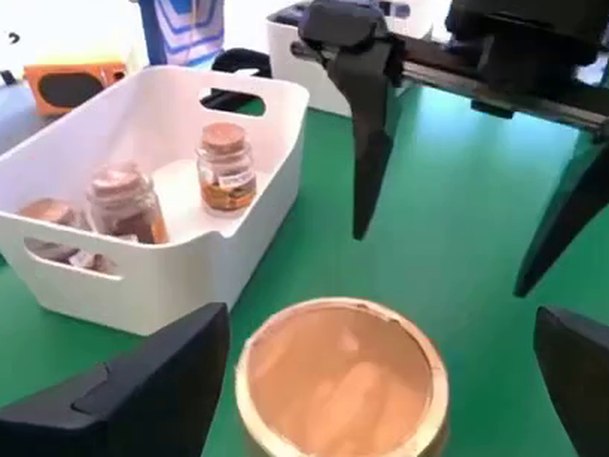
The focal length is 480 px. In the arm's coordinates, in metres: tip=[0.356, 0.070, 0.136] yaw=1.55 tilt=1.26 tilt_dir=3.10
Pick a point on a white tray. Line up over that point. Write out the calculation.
White tray: pixel (137, 124)
Spot straight below the gripper: below the image
Offset right in the image ≈ -0.154 m
Offset up in the image ≈ 0.280 m
Image right, in the arm's axes = (cos(yaw), sin(yaw)) = (cos(1.55), sin(1.55)) = (0.021, 1.000)
Image up, in the arm's axes = (-sin(yaw), cos(yaw)) = (-1.000, 0.021)
Move = offset right × image right + offset up × image up = -0.154 × (0.021, 1.000) + 0.280 × (-1.000, 0.021) = (-0.283, -0.148) m
Target = tip + move = (0.356, 0.070) + (-0.283, -0.148) = (0.073, -0.078) m
Distance to move = √((-0.283)² + (-0.148)²) = 0.319 m
Lined up to begin with (within 0.02 m)? 0.319 ≥ 0.02, so no
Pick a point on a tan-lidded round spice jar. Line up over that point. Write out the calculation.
Tan-lidded round spice jar: pixel (224, 154)
Spot straight below the gripper: below the image
Offset right in the image ≈ -0.077 m
Offset up in the image ≈ 0.225 m
Image right, in the arm's axes = (cos(yaw), sin(yaw)) = (cos(1.55), sin(1.55)) = (0.021, 1.000)
Image up, in the arm's axes = (-sin(yaw), cos(yaw)) = (-1.000, 0.021)
Move = offset right × image right + offset up × image up = -0.077 × (0.021, 1.000) + 0.225 × (-1.000, 0.021) = (-0.227, -0.072) m
Target = tip + move = (0.356, 0.070) + (-0.227, -0.072) = (0.129, -0.002) m
Distance to move = √((-0.227)² + (-0.072)²) = 0.238 m
Lined up to begin with (within 0.02 m)? 0.238 ≥ 0.02, so no
